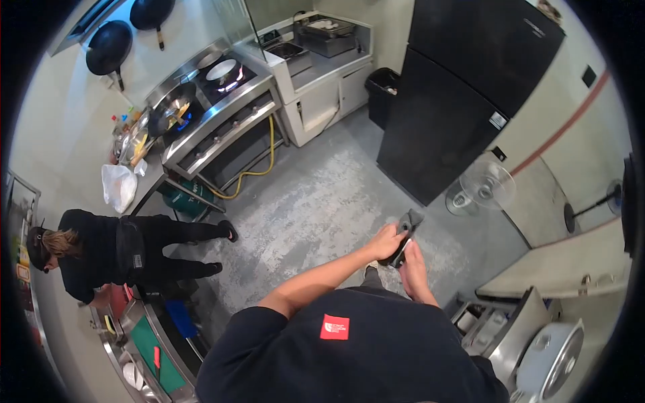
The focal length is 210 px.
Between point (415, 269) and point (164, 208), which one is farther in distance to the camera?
point (164, 208)

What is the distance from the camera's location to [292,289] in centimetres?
35.9

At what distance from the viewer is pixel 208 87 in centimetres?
98.7

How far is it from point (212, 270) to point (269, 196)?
2.555 ft

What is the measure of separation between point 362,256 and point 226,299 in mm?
1398

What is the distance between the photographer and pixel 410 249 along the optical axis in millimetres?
404

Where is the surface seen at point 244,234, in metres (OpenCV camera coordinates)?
(-0.610, 0.226, 1.537)

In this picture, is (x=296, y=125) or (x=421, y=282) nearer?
(x=421, y=282)

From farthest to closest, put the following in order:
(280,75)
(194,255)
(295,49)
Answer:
(194,255) → (295,49) → (280,75)

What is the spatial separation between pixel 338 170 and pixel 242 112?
0.863 m

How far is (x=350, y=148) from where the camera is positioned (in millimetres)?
1676

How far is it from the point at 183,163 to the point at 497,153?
81.24 inches

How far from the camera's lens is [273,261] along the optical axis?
1.445m

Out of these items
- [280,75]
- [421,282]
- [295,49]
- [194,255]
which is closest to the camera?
[421,282]

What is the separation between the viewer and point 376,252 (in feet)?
1.345

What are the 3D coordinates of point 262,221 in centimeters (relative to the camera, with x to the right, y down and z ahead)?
(-45.9, 11.8, 153.8)

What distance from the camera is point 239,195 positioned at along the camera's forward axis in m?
1.658

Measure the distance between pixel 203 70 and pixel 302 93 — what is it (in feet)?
2.372

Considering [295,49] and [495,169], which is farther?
[295,49]

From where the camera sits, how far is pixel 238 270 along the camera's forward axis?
56.71 inches

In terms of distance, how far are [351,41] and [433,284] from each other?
76.92 inches

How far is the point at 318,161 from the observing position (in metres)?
1.671

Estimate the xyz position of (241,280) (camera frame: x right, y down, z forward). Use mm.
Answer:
(-616, 567, 1415)
